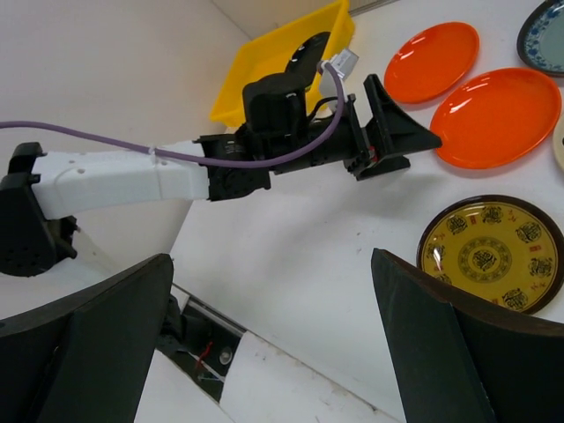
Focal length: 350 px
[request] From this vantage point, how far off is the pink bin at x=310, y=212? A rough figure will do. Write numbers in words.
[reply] Not in this picture
[request] Compared with the bin at x=282, y=54, is the point at x=53, y=25 closer to the camera? Reply YES or NO.
[reply] YES
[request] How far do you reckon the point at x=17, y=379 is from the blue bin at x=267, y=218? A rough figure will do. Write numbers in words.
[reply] Not in view
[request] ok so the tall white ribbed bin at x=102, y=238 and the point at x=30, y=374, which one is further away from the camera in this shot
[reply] Tall white ribbed bin not found
